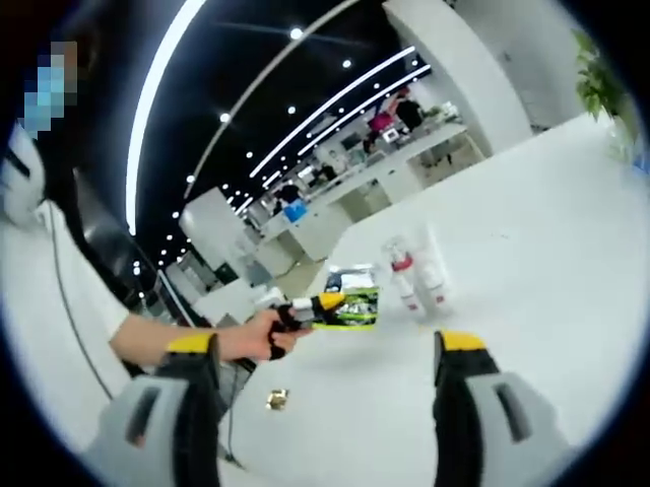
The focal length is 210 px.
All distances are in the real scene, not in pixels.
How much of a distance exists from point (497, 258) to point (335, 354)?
409 mm

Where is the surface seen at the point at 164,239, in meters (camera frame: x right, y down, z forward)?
(-3.923, -0.017, 4.073)

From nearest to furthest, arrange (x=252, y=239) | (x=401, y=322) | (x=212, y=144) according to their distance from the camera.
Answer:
(x=401, y=322) → (x=212, y=144) → (x=252, y=239)

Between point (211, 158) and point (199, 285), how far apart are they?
292.5cm

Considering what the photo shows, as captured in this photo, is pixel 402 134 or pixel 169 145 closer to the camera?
pixel 169 145

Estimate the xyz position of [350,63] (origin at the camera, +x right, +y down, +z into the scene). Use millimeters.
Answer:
(490, -3475, 3067)

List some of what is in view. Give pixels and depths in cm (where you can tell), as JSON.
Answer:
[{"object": "taller tube", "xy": [436, 266], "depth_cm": 31.0}, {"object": "white table", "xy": [528, 233]}]

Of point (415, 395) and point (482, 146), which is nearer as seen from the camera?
point (415, 395)

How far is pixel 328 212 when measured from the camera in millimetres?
2865

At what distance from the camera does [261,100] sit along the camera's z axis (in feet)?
9.724

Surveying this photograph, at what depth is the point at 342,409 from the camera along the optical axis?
28.7 cm

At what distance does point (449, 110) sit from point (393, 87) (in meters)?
1.643

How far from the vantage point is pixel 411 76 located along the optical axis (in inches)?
160.06

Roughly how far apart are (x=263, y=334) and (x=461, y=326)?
35.1cm

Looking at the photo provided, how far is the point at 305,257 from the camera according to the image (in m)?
4.054

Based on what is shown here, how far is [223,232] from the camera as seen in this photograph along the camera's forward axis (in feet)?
14.307

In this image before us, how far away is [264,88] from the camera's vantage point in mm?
2693

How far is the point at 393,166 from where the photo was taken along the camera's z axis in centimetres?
216.5
